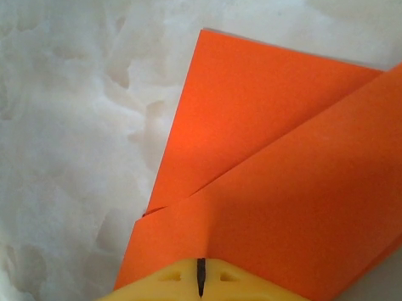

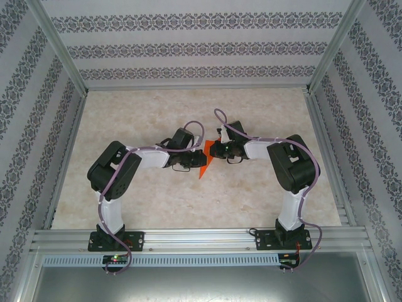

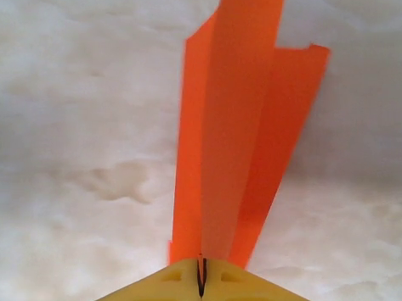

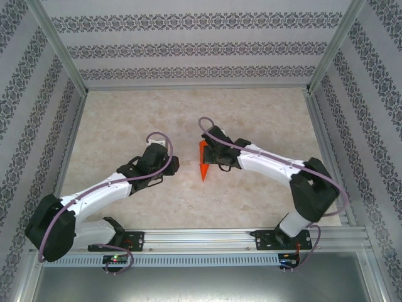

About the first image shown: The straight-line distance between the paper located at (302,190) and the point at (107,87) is 8 cm.
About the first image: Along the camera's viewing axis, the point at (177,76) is 10 cm out.
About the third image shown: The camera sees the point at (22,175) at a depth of 24 cm.
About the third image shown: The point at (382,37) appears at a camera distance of 18 cm.
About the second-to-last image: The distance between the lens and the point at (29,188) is 24 cm.
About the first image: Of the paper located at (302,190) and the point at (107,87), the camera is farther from the point at (107,87).
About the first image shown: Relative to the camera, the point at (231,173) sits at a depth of 9 cm.
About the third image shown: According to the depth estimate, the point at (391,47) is 18 cm from the camera.
